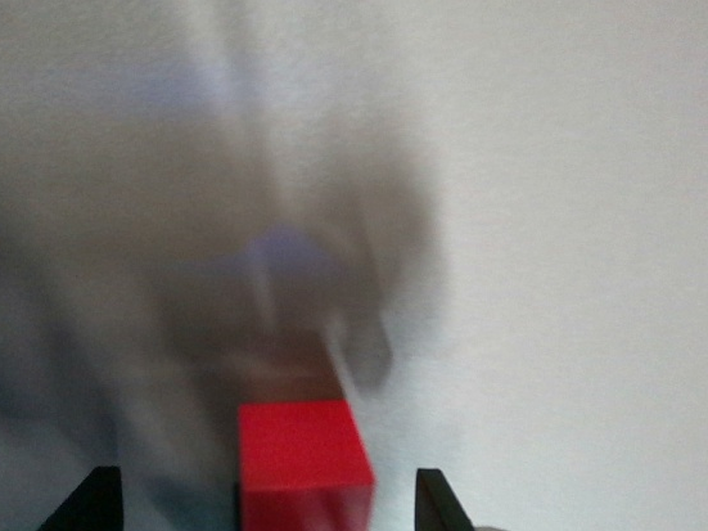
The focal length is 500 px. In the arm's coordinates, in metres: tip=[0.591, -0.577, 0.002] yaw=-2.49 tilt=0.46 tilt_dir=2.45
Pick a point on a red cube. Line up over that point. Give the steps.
Red cube: at (306, 476)
Going straight down, the gripper lands at: (269, 499)
Gap right in the picture: about 0.010 m
Gap up in the picture: about 0.038 m
Picture right, in the arm's axes = (cos(yaw), sin(yaw)) = (cos(-2.49), sin(-2.49)) = (-0.795, -0.606)
Picture up, in the arm's axes = (-sin(yaw), cos(yaw)) = (0.606, -0.795)
Move = gap right * picture right + gap up * picture up = 0.010 * (-0.795, -0.606) + 0.038 * (0.606, -0.795) = (0.015, -0.036) m
Goal = tip + move = (0.591, -0.577) + (0.015, -0.036) = (0.606, -0.613) m
Length of the move = sqrt(0.015^2 + (-0.036)^2) = 0.039 m
Lined up to begin with (within 0.02 m)? 0.039 >= 0.02, so no
